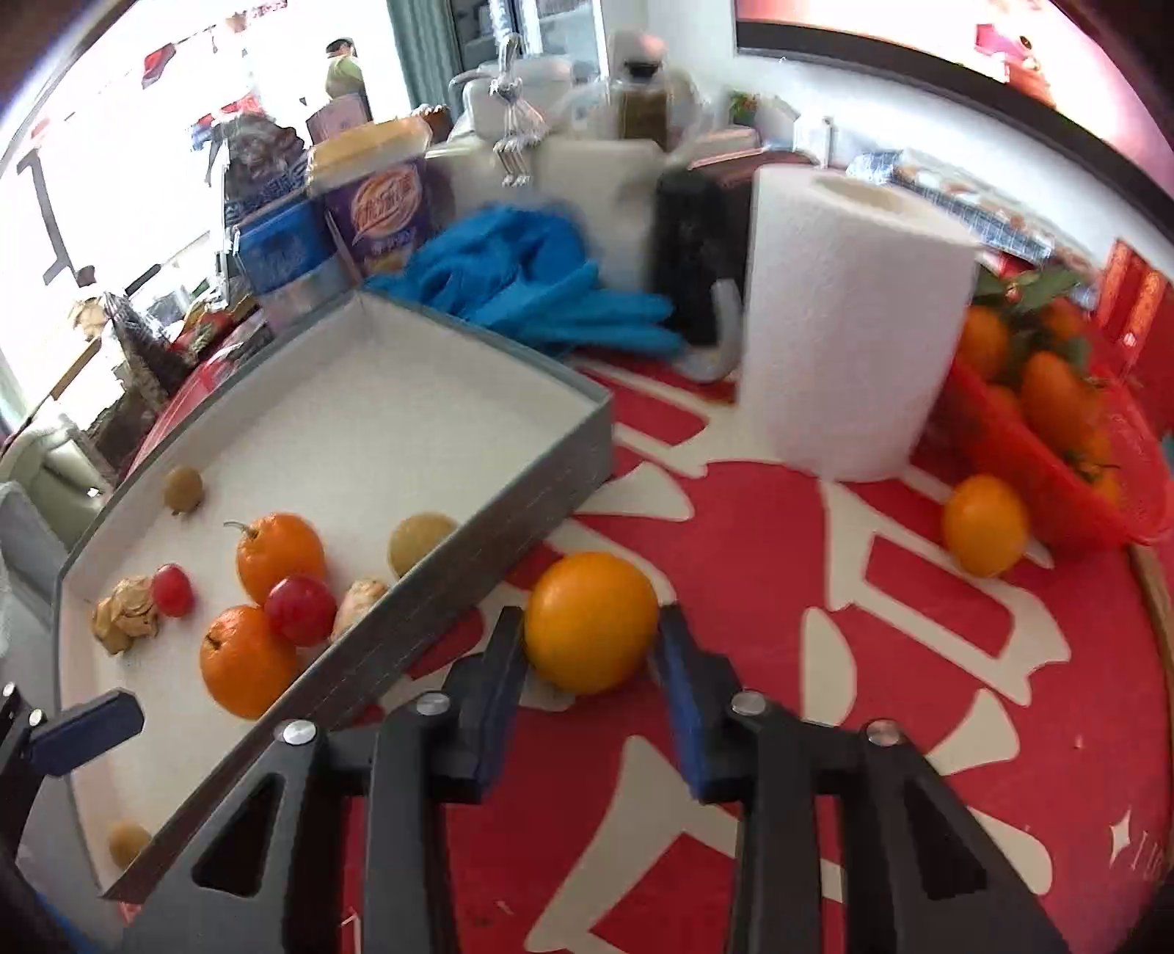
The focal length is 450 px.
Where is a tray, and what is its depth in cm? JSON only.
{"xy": [389, 412], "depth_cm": 17.8}
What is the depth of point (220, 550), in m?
0.140
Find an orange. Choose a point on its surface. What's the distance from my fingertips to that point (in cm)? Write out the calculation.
Where the fingertips would meet: at (595, 627), depth ~ 12.9 cm
Orange: at (593, 610), depth ~ 9.4 cm
Forward = object depth - fingertip depth = 9.4 - 12.9 = -3.5 cm
Right of the fingertips ~ -0.1 cm
Down from the fingertips ~ -1.4 cm
Straight-line distance = sqrt(forward**2 + right**2 + down**2) = sqrt((-3.5)**2 + (-0.1)**2 + (-1.4)**2) = 3.8 cm
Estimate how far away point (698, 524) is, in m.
0.132
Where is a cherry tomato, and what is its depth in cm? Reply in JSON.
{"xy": [299, 607], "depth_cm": 9.7}
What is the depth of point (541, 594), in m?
0.099
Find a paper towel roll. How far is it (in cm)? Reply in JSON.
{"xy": [862, 276], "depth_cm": 8.5}
